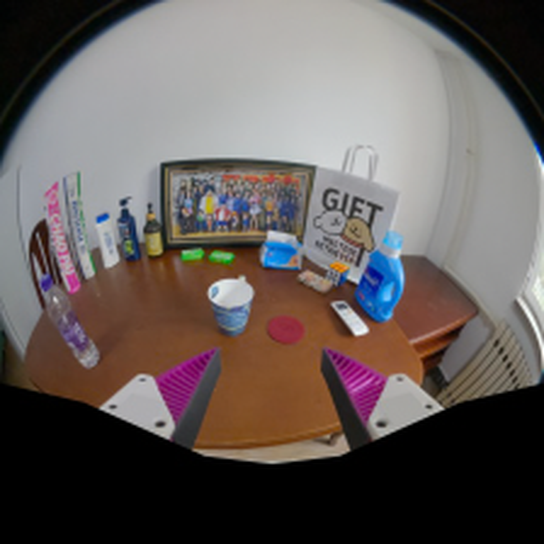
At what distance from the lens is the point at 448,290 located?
33.15 inches

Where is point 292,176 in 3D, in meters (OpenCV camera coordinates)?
(0.076, -0.375, 0.781)

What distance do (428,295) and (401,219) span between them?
48.0 centimetres

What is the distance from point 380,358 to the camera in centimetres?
43.2

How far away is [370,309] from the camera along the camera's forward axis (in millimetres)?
551

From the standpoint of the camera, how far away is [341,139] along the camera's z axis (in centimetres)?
76.2

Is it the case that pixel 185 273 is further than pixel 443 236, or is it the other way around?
pixel 443 236

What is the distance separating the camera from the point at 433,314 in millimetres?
676

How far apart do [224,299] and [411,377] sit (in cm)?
49.0

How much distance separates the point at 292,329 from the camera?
0.497 meters

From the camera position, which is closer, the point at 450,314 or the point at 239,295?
the point at 239,295

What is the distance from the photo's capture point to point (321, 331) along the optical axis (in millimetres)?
501

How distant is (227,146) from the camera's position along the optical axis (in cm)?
70.2

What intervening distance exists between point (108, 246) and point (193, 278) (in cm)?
37.0

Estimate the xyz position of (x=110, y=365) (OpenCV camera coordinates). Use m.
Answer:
(-0.358, 0.208, 0.321)

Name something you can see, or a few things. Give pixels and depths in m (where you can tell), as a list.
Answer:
- desk [146,329]: 0.436 m
- blue bottle [384,275]: 0.498 m
- small pink coaster [287,329]: 0.496 m
- white bag [350,227]: 0.636 m
- clear glass [78,341]
- cup [231,302]

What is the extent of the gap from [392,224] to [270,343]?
0.463 m

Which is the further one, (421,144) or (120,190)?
(421,144)
